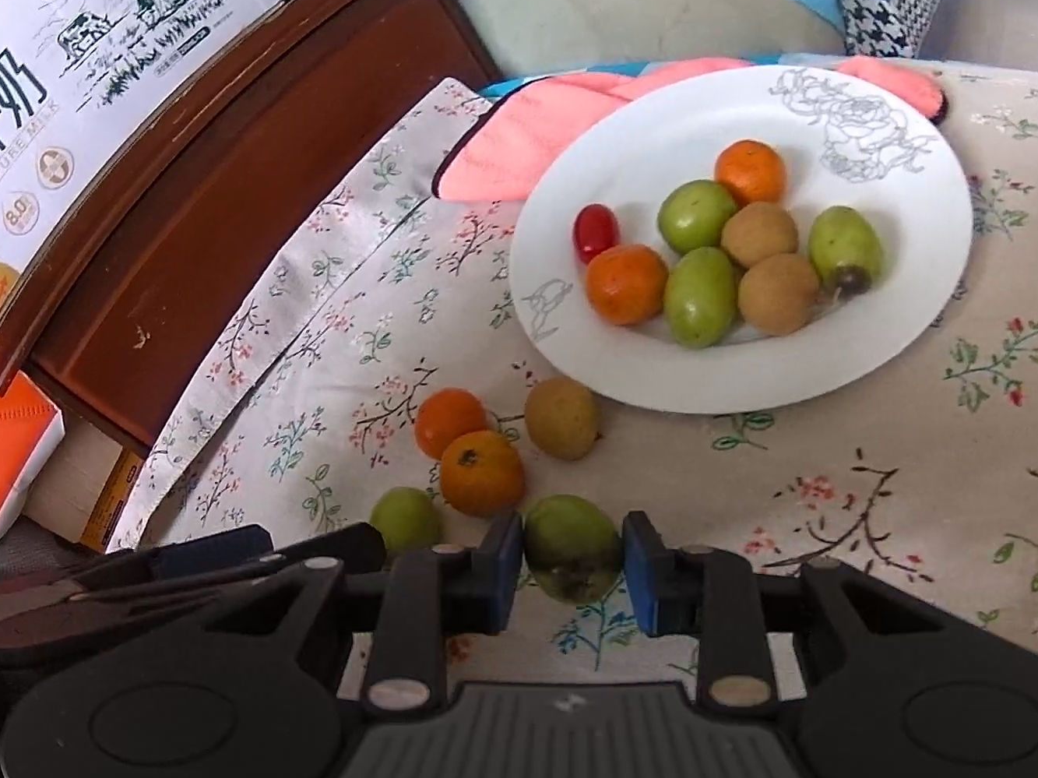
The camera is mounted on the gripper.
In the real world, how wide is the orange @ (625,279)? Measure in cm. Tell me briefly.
About 3.0 cm, judging by the image.
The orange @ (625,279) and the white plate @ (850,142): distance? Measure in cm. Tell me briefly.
Roughly 12.9 cm in a straight line.
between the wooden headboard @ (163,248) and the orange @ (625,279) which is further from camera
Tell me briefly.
Looks like the wooden headboard.
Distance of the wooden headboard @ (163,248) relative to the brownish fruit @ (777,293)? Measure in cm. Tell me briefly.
About 37.3 cm.
